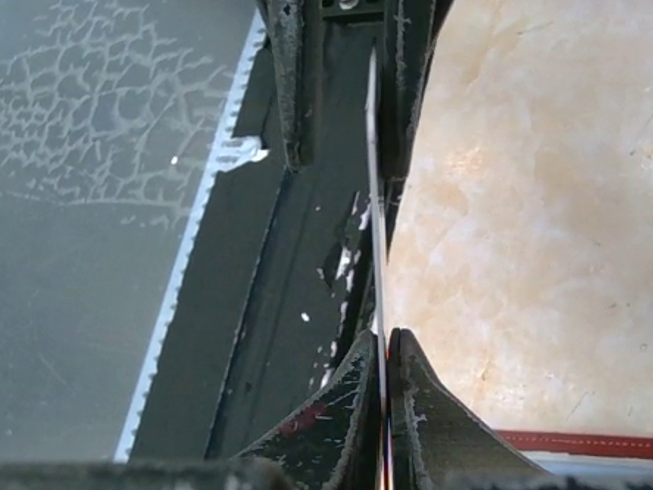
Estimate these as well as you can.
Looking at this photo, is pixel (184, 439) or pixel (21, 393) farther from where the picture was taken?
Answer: Pixel (21, 393) is the farther one.
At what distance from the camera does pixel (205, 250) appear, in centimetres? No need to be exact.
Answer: Estimated at 40cm.
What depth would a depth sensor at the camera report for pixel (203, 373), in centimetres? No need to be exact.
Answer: 37cm.
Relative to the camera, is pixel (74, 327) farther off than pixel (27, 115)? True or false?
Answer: false
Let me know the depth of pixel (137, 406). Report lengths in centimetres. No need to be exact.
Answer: Estimated at 39cm.
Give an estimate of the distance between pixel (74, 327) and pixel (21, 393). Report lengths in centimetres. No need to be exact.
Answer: Around 6cm.
